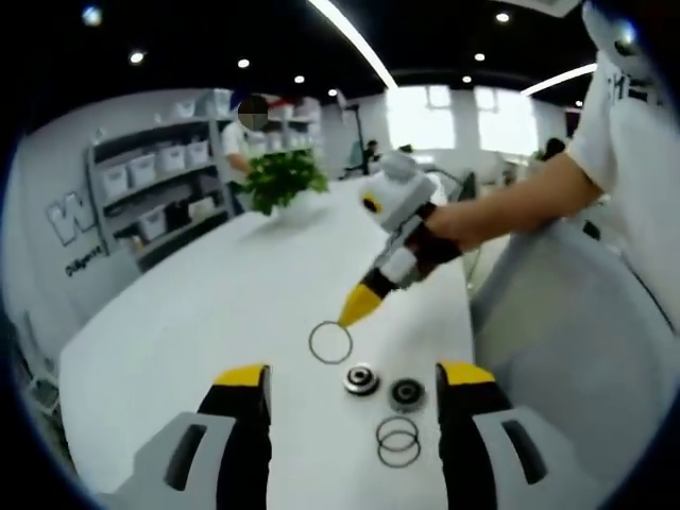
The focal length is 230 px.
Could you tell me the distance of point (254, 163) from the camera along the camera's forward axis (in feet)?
2.531

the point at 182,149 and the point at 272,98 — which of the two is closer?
the point at 182,149

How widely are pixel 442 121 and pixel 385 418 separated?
5279mm

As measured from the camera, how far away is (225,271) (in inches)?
23.60

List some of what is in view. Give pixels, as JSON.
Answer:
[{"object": "ring", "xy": [330, 342]}]

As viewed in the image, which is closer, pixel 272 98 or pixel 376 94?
pixel 272 98

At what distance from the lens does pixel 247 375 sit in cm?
8.9

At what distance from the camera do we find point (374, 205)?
0.796 ft

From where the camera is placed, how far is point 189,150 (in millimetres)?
1618

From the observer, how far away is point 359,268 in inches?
19.88

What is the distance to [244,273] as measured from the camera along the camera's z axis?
56.8 cm

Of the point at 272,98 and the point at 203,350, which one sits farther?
the point at 272,98

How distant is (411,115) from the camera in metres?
4.075

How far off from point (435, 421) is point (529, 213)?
26.6 cm

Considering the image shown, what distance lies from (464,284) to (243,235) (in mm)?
848

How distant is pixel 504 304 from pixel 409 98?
529.4 centimetres

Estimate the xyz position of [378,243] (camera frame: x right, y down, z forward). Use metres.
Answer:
(0.083, -0.050, 0.607)

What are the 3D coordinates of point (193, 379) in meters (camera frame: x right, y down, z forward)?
(-0.247, 0.188, 0.264)
